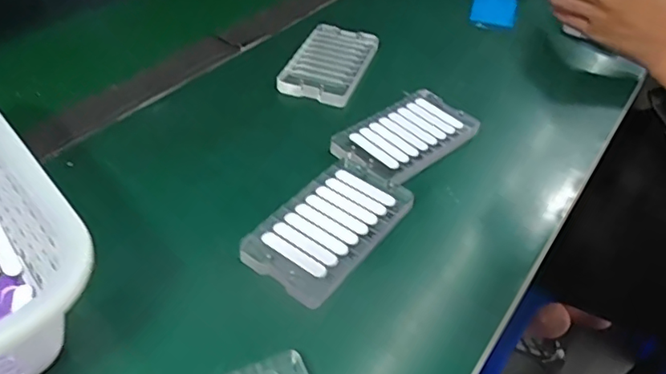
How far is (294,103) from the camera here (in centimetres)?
49.9

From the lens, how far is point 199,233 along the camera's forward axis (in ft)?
1.284

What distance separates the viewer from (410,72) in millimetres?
527

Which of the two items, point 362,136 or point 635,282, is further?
point 635,282

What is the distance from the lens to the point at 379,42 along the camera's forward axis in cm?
56.4

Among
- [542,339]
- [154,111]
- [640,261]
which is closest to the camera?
[154,111]

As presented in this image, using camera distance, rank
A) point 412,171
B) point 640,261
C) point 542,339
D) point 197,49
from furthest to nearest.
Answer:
point 542,339, point 640,261, point 197,49, point 412,171

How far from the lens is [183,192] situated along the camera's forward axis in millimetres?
416

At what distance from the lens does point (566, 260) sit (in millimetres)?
639

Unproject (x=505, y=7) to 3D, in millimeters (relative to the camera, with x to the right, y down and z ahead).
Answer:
(211, -220, 666)

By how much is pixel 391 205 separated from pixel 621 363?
2.818 ft

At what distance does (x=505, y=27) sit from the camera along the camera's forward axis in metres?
0.631

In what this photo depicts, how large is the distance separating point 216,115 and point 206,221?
124 millimetres

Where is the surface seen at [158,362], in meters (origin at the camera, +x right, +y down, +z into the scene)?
(-0.113, 0.113, 0.350)

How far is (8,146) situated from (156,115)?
16.7cm

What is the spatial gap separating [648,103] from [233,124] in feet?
1.372

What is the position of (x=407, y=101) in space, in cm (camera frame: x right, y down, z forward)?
(6.6, -7.6, 48.4)

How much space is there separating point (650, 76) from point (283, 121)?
0.365 meters

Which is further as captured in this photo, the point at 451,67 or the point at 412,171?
the point at 451,67

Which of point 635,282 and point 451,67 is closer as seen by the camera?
point 451,67

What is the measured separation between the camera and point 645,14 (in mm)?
520

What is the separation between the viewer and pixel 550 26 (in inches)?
24.08

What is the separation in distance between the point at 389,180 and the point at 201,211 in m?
0.144
